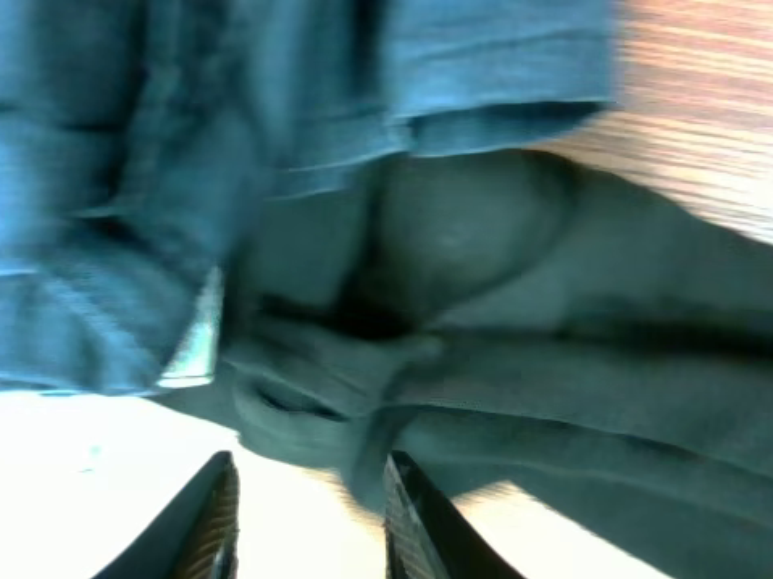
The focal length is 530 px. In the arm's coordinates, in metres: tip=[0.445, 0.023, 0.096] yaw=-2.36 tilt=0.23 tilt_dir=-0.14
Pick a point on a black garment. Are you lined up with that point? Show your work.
Black garment: at (505, 323)
Going straight down, the gripper lands at: (345, 340)
Error right in the picture ~ 0.051 m
Error up in the picture ~ 0.003 m
Picture right, in the arm's axes = (cos(yaw), sin(yaw)) = (cos(-2.36), sin(-2.36)) = (-0.710, -0.704)
Picture up, in the arm's axes = (-sin(yaw), cos(yaw)) = (0.704, -0.710)
Move = error right * picture right + error up * picture up = 0.051 * (-0.710, -0.704) + 0.003 * (0.704, -0.710) = (-0.034, -0.038) m
New position = tip + move = (0.445, 0.023) + (-0.034, -0.038) = (0.411, -0.015) m
Length of the move = sqrt((-0.034)**2 + (-0.038)**2) = 0.051 m
Lined up (within 0.02 m)? 0.051 >= 0.02, so no
